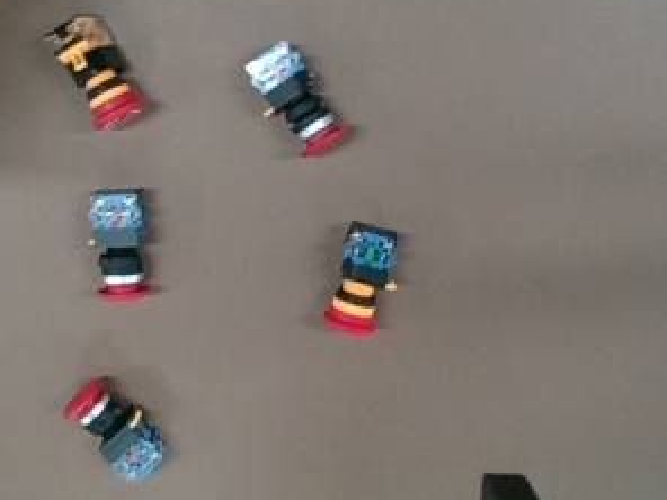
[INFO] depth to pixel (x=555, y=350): 26.0 inches.
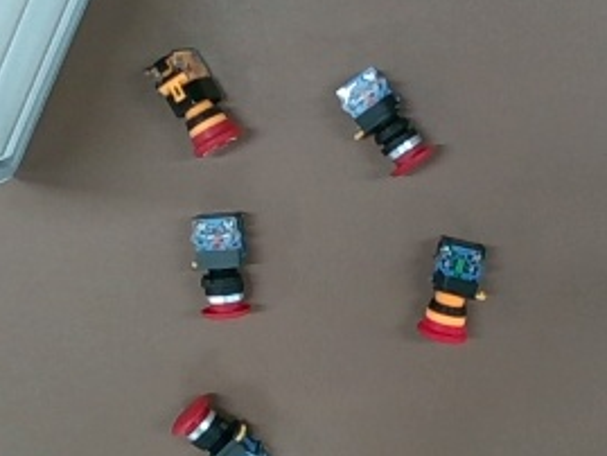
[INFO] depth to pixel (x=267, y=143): 26.1 inches.
